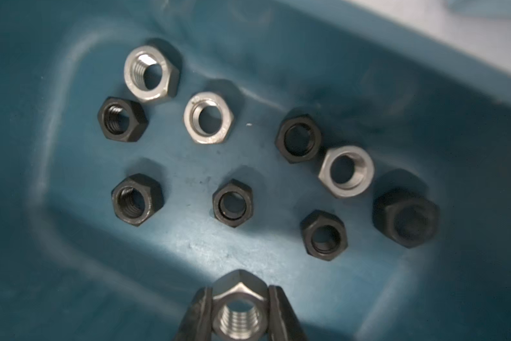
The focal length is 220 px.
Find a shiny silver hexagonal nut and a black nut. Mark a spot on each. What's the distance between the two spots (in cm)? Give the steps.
Shiny silver hexagonal nut: pixel (251, 313), depth ≈ 9.6 cm
Black nut: pixel (406, 217), depth ≈ 10.8 cm
Gap in the image plane ≈ 8.6 cm
Depth gap = 10.8 − 9.6 = 1.2 cm
Distance = √(gap in the image plane² + depth gap²) = √(8.6² + 1.2²) = 8.7 cm
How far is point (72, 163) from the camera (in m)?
0.133
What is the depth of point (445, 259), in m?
0.111
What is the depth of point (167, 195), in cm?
13.0
